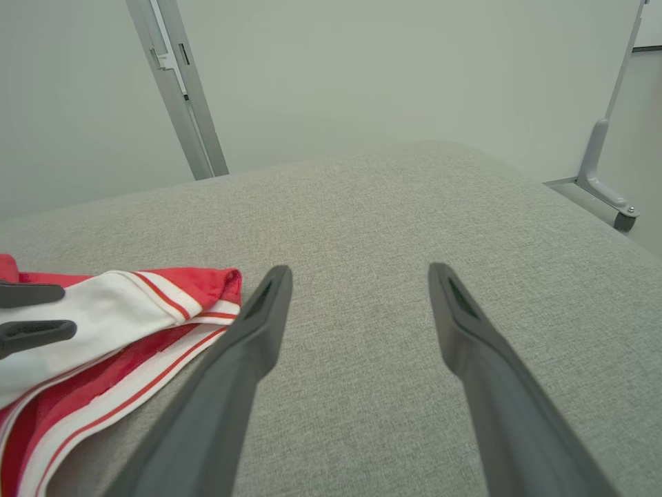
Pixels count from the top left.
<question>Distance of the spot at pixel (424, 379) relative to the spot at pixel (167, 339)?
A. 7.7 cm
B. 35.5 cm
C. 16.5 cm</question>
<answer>C. 16.5 cm</answer>
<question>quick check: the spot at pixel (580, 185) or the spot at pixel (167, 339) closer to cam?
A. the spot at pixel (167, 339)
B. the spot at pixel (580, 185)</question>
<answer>A. the spot at pixel (167, 339)</answer>
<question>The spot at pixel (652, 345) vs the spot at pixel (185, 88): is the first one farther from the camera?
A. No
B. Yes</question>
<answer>A. No</answer>
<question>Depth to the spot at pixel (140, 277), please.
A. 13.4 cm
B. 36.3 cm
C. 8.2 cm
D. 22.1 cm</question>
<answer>D. 22.1 cm</answer>
